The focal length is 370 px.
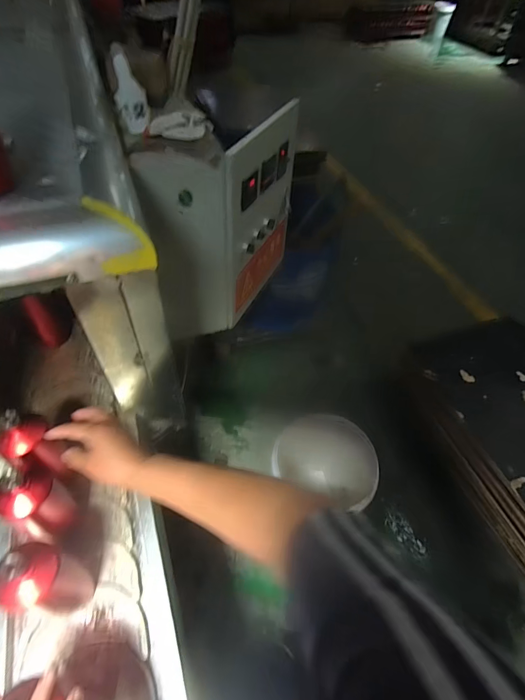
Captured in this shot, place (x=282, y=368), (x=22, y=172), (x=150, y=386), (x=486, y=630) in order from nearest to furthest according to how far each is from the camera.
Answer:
(x=22, y=172) → (x=150, y=386) → (x=486, y=630) → (x=282, y=368)

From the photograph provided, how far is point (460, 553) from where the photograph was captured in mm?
1313

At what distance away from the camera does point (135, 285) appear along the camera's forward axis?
1.818 feet

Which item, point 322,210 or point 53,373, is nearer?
point 53,373

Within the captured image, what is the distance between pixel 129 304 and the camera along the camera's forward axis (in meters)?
0.574

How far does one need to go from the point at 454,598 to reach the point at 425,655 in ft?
4.914

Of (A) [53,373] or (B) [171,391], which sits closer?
(B) [171,391]

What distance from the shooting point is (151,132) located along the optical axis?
739 mm

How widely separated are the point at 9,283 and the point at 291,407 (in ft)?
4.593

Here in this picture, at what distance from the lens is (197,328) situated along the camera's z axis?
1.041m

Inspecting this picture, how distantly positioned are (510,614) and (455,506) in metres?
0.337

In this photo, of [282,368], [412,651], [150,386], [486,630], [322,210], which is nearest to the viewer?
[412,651]

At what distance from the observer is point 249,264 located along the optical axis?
1032 mm

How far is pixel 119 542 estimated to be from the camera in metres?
0.638

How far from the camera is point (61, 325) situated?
888 millimetres

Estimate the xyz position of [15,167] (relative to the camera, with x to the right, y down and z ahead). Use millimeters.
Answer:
(-366, -269, 548)

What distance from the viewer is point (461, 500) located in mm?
1322

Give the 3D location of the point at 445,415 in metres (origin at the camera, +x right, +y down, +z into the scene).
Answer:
(0.671, 0.240, 1.361)

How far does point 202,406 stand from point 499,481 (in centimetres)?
117.1

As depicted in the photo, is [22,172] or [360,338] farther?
[360,338]

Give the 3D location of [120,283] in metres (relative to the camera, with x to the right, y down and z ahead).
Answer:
(-0.207, -0.097, 0.540)

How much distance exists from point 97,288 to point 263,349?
4.158 feet

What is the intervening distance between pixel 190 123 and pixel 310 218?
93.2cm
